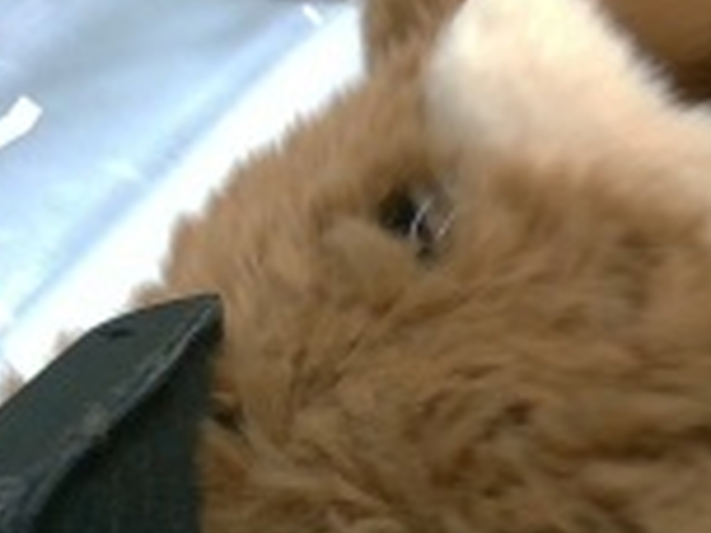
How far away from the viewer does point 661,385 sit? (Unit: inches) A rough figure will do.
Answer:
3 inches
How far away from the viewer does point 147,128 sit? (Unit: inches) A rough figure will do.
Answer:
12 inches
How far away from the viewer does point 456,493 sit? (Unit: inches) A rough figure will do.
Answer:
3 inches
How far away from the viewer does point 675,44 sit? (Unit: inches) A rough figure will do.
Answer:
4 inches
